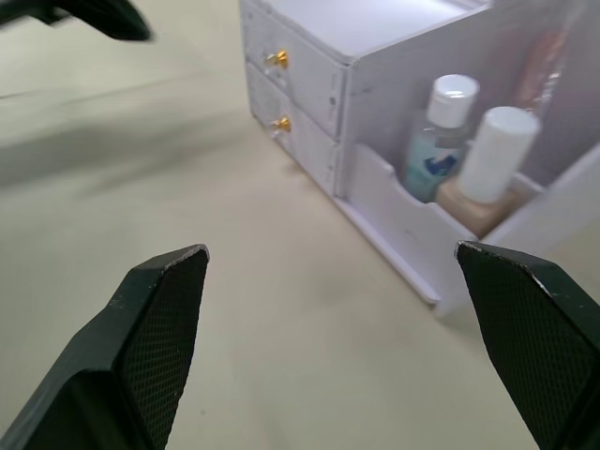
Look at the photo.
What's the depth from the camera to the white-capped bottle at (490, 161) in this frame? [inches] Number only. 7.1
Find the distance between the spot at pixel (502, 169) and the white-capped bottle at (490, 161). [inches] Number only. 0.3
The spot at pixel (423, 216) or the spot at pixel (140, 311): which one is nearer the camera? spot at pixel (140, 311)
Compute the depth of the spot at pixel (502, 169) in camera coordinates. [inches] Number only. 7.0
